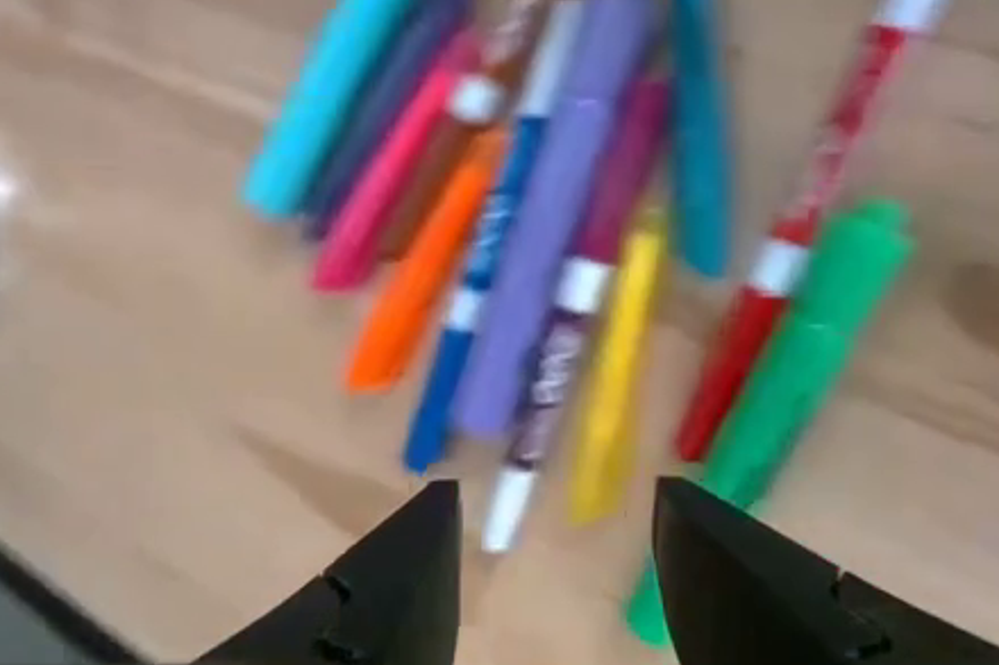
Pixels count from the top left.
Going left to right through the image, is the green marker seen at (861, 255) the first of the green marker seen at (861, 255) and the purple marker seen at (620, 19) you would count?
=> no
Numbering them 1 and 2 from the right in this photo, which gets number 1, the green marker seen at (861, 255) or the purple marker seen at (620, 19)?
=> the green marker
